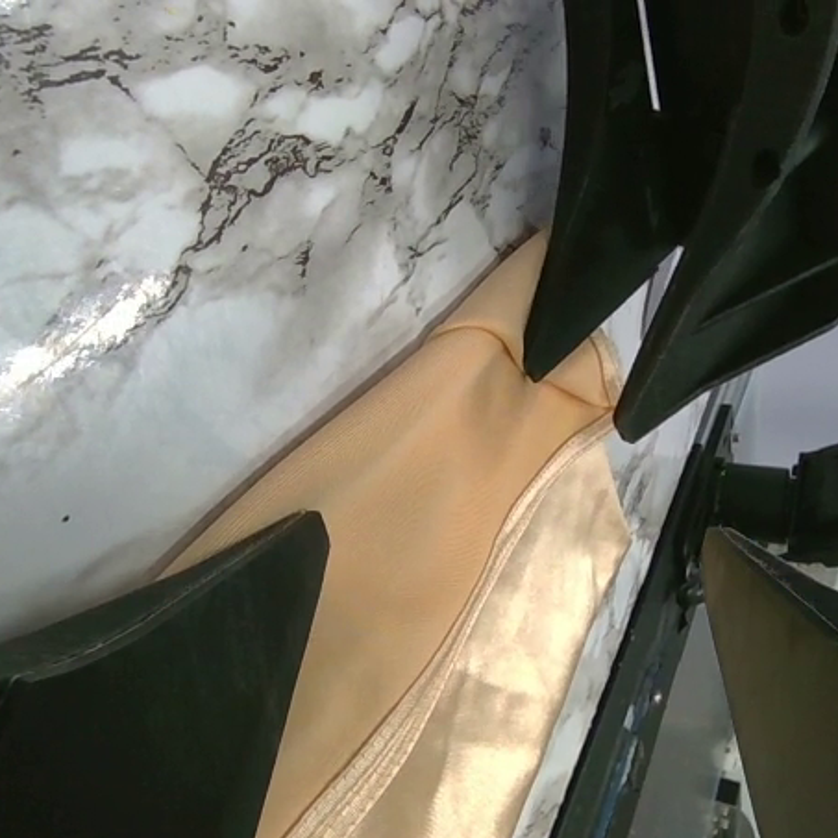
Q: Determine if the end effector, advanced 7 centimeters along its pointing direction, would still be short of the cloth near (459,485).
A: no
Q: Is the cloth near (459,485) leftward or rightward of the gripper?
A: left
